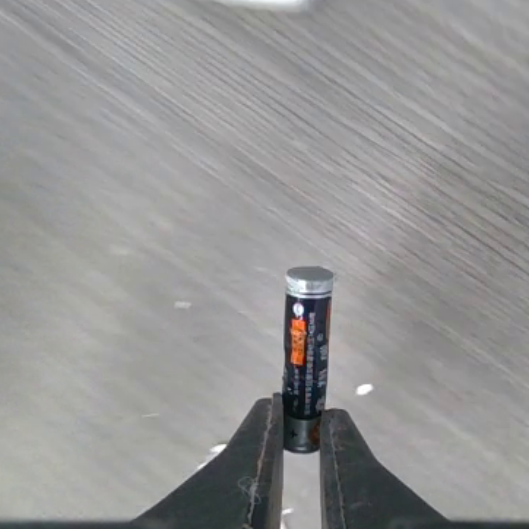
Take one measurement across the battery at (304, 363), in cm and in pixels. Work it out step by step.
Real size ≈ 3.9 cm
Edge pixels: (299, 452), (311, 266)
Size in the image = √((311 - 299)² + (452 - 266)²) = 186 px
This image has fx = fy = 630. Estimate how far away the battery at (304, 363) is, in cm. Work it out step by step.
Distance = focal length · real size / size in the image = 630 · 3.9 / 186 = 13.2 cm
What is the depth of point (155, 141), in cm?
24.7
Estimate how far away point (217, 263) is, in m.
0.25
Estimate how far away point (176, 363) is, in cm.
26.1
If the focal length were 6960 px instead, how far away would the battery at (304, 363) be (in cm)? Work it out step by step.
Distance = focal length · real size / size in the image = 6960 · 3.9 / 186 = 145.9 cm
